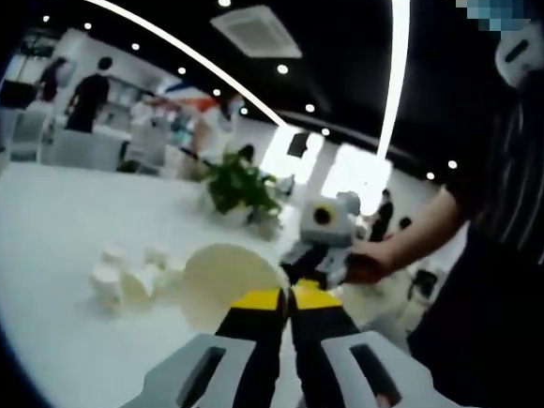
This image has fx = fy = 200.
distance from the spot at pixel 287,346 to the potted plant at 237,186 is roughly 0.60 m
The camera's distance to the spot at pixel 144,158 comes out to 2.12 m.
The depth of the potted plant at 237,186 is 0.79 m.
